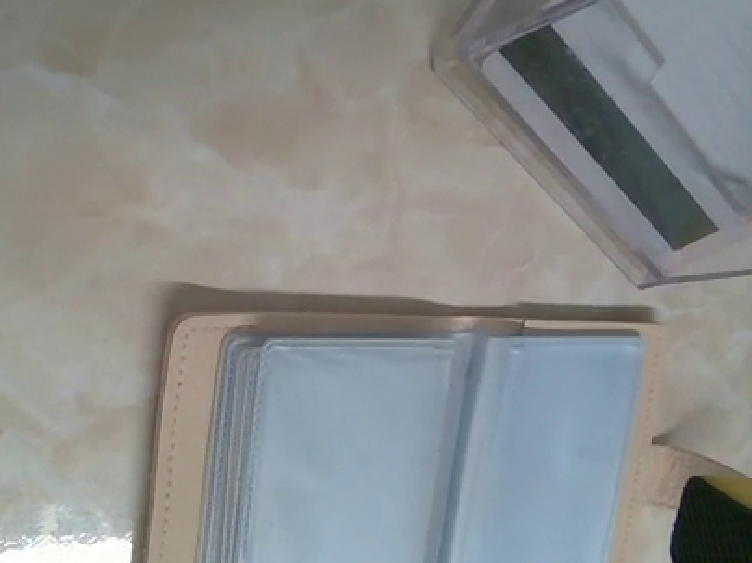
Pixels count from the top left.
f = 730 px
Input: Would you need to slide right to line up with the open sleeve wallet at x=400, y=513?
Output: Yes.
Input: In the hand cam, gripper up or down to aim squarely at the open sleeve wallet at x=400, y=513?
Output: Down.
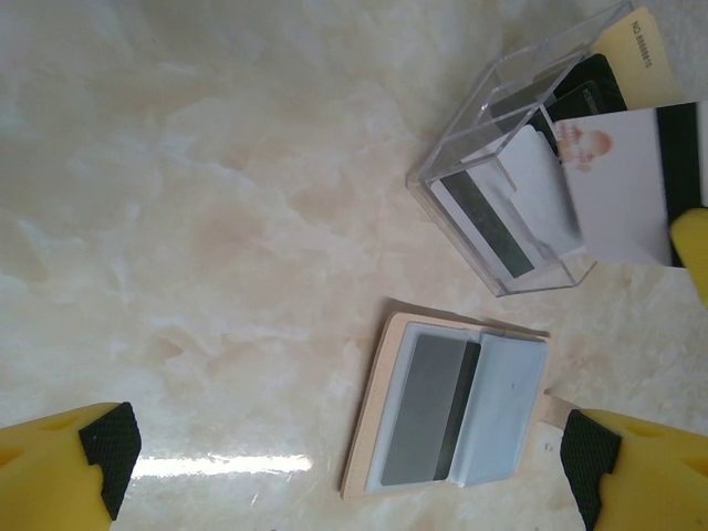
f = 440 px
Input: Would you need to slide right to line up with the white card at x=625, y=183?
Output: Yes.
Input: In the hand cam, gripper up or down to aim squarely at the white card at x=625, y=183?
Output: Up.
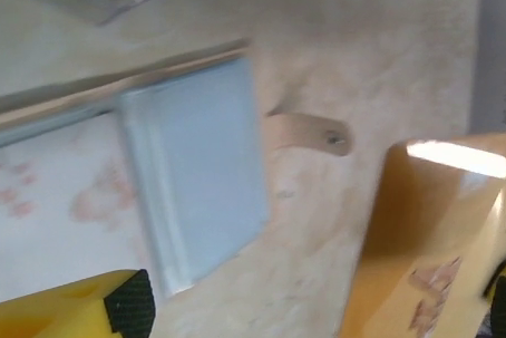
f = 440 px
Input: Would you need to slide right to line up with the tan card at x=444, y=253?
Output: Yes.
